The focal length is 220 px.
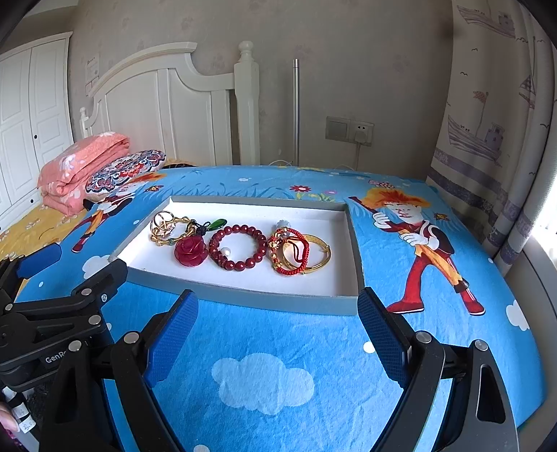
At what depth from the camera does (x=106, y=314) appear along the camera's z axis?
0.616ft

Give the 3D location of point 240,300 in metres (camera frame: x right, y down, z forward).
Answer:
(-0.036, 0.071, 0.203)

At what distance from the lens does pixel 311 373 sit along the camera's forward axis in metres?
0.15

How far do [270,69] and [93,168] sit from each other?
98.9 cm

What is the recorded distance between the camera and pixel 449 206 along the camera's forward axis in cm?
44.4

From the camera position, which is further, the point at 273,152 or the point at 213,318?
the point at 273,152

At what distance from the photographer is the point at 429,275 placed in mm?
238

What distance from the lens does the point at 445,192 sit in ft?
1.50

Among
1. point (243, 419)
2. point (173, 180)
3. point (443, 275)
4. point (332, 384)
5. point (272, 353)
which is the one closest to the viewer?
point (243, 419)

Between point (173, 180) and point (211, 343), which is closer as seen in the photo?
point (211, 343)

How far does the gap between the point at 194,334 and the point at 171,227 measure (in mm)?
176

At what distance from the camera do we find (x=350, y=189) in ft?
1.46

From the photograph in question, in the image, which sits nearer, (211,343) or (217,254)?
(211,343)

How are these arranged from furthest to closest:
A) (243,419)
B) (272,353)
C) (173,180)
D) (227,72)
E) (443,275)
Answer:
1. (227,72)
2. (173,180)
3. (443,275)
4. (272,353)
5. (243,419)

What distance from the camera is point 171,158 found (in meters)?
1.02

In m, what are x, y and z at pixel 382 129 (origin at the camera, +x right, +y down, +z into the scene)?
(0.382, -0.360, 0.705)

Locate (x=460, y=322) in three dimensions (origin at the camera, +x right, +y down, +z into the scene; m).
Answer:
(0.208, 0.107, 0.172)

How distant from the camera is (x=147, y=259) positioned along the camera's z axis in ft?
0.87

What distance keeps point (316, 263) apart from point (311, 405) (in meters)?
0.16

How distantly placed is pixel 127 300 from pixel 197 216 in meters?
0.17

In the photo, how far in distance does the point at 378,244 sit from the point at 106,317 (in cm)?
36.6

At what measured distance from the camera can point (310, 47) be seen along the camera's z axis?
0.62 m

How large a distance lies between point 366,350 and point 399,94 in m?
0.82
